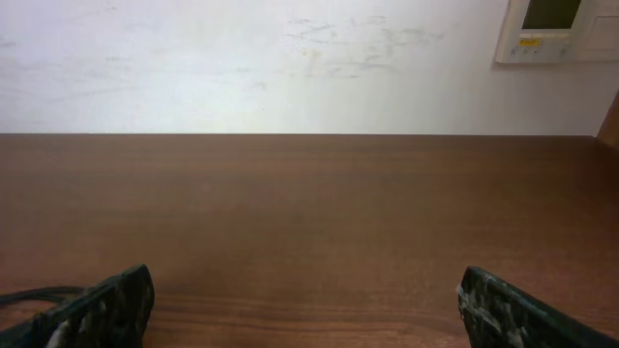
Which has more distance from the camera: the spot at pixel (x=570, y=87) or the spot at pixel (x=489, y=219)?
Options: the spot at pixel (x=489, y=219) | the spot at pixel (x=570, y=87)
the spot at pixel (x=570, y=87)
depth from camera for the spot at pixel (x=406, y=293)
Options: 0.54 m | 0.98 m | 0.16 m | 0.30 m
0.30 m
Measure the spot at pixel (x=587, y=58) to the spot at pixel (x=82, y=151), straight line.
Options: 3.10 m | 0.90 m | 1.67 m
0.90 m
